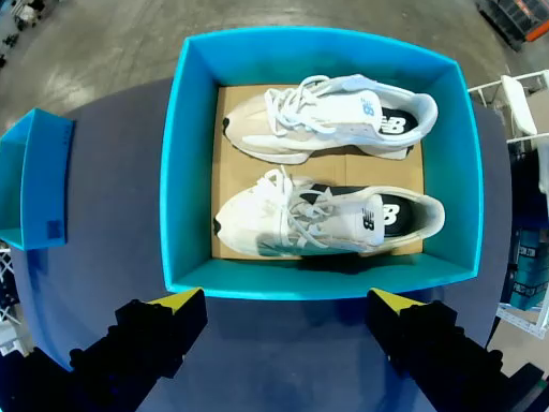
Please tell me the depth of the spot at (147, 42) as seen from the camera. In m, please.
around 1.142 meters
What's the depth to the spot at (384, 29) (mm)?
around 1096 millimeters
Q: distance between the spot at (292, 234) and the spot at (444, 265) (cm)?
around 22.0 centimeters
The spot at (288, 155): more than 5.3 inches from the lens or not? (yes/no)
yes
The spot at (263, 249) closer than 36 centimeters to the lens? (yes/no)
yes
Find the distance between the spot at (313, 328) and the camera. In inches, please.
around 13.3 inches
